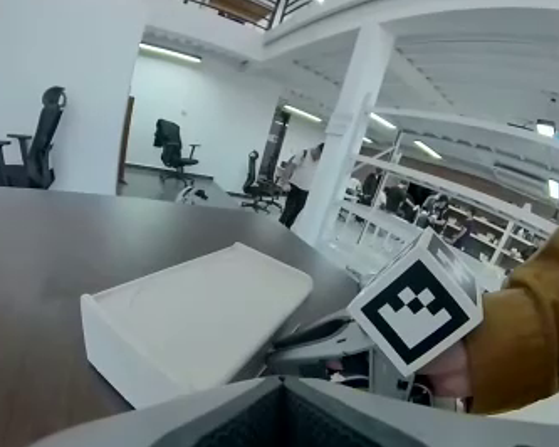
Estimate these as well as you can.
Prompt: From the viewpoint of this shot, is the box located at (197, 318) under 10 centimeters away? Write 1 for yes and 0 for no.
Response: 0

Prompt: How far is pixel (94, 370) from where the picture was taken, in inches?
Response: 7.8 inches

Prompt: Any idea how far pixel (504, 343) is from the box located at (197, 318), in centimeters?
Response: 25.0 centimeters

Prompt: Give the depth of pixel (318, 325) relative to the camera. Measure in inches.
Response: 10.1 inches

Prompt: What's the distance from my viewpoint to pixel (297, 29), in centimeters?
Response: 322.1 centimeters

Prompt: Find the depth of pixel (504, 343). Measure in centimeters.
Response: 12.9 centimeters

